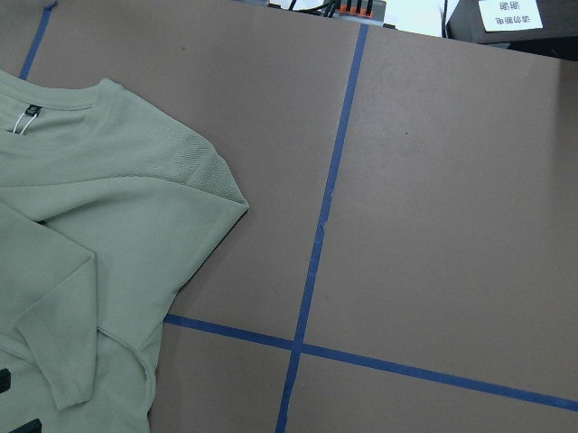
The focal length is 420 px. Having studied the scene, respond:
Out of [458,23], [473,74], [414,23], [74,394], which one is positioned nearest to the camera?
[74,394]

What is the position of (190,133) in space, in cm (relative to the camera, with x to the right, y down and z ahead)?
(-11.8, -9.7, 49.2)

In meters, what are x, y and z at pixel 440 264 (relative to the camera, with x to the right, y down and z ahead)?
(0.166, 0.055, 0.462)

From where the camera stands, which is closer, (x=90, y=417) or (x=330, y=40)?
(x=90, y=417)

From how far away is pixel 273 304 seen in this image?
0.454 metres

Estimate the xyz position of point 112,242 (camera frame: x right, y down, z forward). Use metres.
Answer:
(-0.199, 0.030, 0.467)

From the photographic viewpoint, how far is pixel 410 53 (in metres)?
0.518

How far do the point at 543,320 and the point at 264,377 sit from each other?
305 mm

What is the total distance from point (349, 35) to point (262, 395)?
436 millimetres

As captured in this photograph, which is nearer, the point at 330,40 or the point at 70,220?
the point at 70,220

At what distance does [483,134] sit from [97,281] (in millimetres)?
472

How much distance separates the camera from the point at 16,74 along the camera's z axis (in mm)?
516

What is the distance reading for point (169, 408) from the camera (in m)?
0.431

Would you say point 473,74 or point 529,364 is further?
point 473,74

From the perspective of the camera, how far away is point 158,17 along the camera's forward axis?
0.532 meters

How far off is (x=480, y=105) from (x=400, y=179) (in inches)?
5.43

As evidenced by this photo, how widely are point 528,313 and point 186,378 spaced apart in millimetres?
372

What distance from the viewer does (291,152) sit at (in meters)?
0.492

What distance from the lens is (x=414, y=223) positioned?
0.472 meters

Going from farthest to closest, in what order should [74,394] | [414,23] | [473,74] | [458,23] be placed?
[414,23], [458,23], [473,74], [74,394]

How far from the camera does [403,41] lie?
0.522m

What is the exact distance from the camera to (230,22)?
1.738 ft

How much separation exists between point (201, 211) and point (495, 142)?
0.351 m
